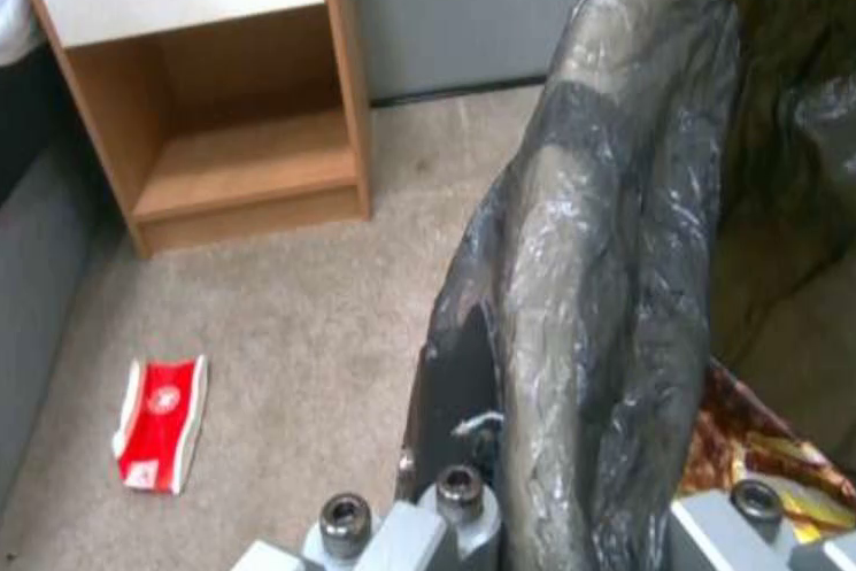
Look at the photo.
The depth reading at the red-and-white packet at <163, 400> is 0.731 metres.
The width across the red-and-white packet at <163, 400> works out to 0.105 metres.
